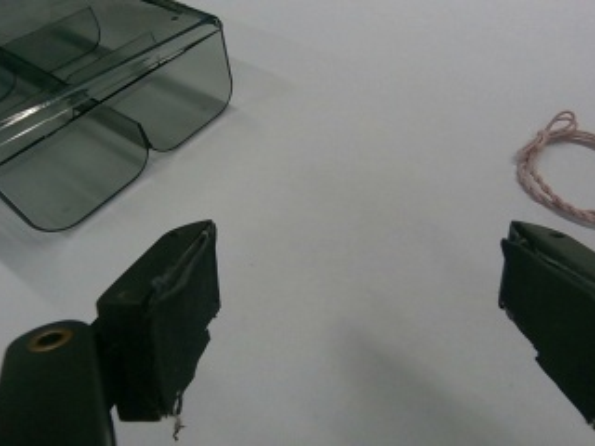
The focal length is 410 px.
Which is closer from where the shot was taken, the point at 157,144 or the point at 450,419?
the point at 450,419

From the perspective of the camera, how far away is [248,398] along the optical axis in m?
0.14

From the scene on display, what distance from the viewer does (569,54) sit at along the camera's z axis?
0.808 ft

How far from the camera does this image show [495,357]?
0.14 meters

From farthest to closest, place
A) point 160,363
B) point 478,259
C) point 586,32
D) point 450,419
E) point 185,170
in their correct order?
point 586,32, point 185,170, point 478,259, point 450,419, point 160,363

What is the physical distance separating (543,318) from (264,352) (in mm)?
95

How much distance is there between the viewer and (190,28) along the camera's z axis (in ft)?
0.68

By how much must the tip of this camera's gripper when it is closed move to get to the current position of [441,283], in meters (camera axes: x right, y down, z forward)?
(0.040, 0.017, 0.044)

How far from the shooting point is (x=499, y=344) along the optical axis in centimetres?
14.0

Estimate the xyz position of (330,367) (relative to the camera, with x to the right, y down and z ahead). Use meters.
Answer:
(0.012, 0.050, 0.141)

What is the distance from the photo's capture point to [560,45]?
25.4cm

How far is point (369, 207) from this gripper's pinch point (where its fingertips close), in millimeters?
73

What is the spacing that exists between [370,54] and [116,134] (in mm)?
161

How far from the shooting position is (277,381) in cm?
13.9

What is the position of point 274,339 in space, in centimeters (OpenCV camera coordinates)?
(-0.8, 4.2, 14.8)

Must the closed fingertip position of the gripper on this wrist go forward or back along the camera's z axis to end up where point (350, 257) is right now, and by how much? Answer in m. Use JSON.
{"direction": "forward", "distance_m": 0.055}

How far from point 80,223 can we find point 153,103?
0.08 m

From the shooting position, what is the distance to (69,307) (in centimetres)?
16.4

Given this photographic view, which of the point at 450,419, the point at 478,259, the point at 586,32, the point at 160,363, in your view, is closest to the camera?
the point at 160,363

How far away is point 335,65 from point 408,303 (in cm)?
16.6

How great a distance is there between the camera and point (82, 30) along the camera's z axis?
266 millimetres

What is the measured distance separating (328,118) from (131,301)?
0.18 m

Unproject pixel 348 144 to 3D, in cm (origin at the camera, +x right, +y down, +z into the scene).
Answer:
(2.7, -4.1, 20.8)

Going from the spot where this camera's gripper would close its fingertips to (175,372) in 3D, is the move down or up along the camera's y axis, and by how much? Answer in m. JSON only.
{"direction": "down", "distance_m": 0.020}

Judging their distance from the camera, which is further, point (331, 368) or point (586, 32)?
point (586, 32)

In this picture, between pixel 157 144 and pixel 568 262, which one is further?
pixel 157 144

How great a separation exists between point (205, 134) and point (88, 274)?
3.59 inches
